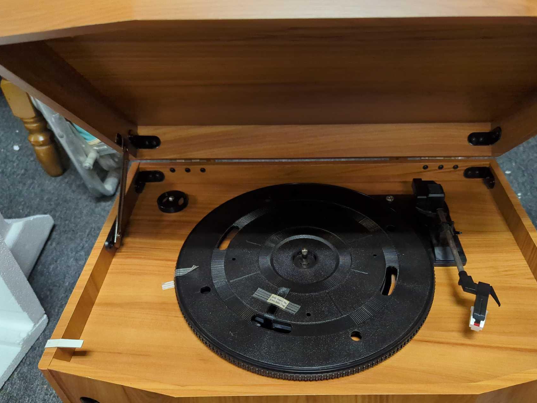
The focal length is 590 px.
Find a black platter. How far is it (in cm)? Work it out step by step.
Location: (310, 271)
Edge pixels: (175, 279), (433, 283)
Apparent size = √((433 − 175)² + (283 − 279)²) = 258 px
True size ≈ 19.6 cm
Distance from the camera = focal length × true size ÷ apparent size = 590 × 19.6 ÷ 258 = 44.8 cm
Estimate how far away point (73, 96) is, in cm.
43.9
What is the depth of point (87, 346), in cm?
42.5
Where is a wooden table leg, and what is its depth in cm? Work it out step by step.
Location: (33, 128)
Edge pixels: (5, 79), (60, 174)
Apparent size = √((60 − 5)² + (174 − 79)²) = 110 px
True size ≈ 14.1 cm
Distance from the camera = focal length × true size ÷ apparent size = 590 × 14.1 ÷ 110 = 75.6 cm
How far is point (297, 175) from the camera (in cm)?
54.7
